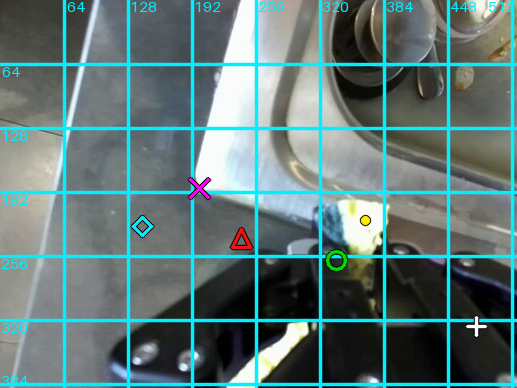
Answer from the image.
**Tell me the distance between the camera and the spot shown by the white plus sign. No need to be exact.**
3 inches

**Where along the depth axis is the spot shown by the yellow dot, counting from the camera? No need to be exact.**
6 inches

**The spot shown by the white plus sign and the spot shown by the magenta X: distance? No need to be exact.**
4 inches

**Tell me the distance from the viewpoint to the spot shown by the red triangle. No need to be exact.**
7 inches

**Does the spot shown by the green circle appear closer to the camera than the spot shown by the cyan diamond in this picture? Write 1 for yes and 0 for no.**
1

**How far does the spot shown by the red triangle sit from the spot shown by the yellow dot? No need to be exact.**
2 inches

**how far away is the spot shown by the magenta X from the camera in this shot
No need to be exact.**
6 inches

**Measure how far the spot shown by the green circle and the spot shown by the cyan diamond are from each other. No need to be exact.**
3 inches

